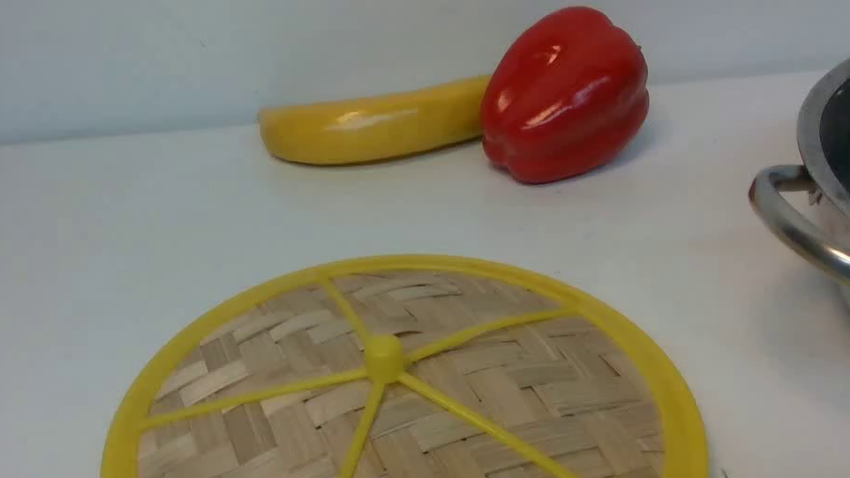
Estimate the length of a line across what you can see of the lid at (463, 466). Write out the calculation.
Real size: about 21.2 cm
Edges: (103, 466), (706, 466)
Size in the image = 706 - 103 = 603 px
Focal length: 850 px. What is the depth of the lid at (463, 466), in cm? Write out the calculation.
Depth = focal length * real size / size in the image = 850 * 21.2 / 603 = 29.9 cm
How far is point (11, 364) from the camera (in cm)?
39.0
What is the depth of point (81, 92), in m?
0.559
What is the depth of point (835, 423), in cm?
31.1
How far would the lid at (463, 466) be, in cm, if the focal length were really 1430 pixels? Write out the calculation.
Depth = focal length * real size / size in the image = 1430 * 21.2 / 603 = 50.3 cm
